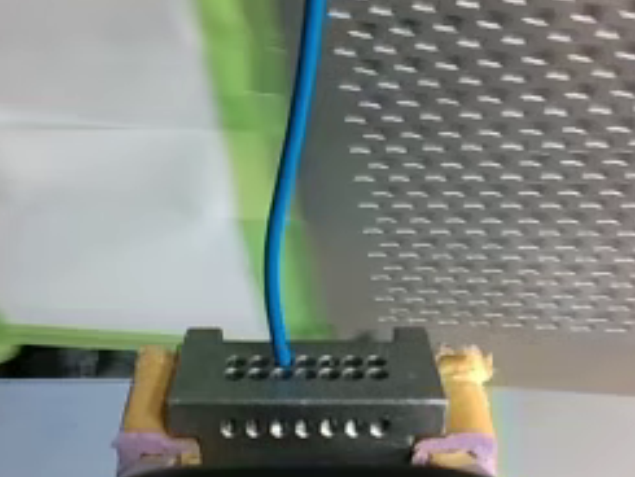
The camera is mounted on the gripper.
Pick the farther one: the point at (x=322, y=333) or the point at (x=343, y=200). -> point at (x=322, y=333)
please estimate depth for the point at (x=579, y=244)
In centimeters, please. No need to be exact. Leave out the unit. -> 44
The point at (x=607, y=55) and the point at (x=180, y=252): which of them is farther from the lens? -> point at (x=180, y=252)
